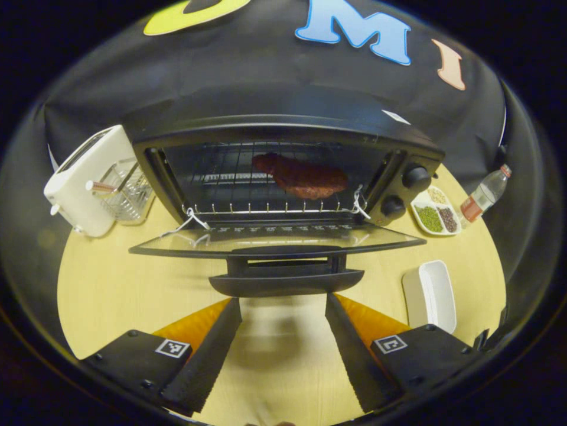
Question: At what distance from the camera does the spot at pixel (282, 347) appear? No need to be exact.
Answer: Around 0.18 m

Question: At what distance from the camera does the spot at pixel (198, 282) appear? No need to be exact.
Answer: Around 0.23 m

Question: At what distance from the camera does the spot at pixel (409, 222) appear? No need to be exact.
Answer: Around 0.32 m

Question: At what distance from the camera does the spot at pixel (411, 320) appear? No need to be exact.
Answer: Around 0.19 m

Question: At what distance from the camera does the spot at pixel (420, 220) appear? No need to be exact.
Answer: Around 0.30 m

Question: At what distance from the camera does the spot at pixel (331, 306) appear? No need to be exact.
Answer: Around 0.13 m

